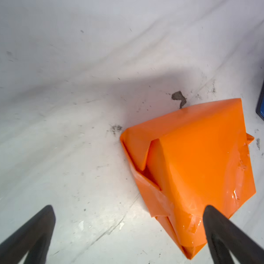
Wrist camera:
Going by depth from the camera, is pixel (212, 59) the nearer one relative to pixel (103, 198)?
No.
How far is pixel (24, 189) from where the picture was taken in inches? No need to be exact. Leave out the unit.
6
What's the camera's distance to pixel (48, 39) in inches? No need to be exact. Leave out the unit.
7
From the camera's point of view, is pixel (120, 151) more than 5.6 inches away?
Yes.
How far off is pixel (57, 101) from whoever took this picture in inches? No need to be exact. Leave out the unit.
7
